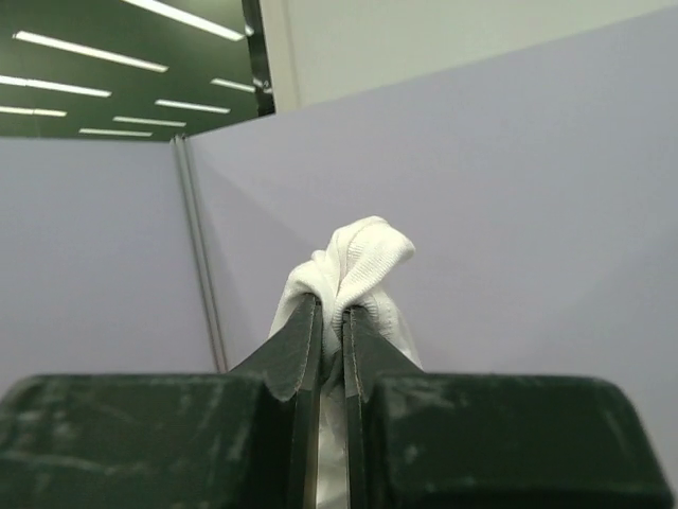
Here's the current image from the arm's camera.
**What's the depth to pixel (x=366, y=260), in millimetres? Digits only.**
146

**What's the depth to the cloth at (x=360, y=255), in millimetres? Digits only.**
148

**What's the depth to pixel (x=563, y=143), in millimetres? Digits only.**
588

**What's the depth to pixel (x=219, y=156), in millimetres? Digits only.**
903

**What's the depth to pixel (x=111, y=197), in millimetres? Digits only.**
836

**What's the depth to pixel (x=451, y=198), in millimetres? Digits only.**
682

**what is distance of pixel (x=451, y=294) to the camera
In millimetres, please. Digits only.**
721

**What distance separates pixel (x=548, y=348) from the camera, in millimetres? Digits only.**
662

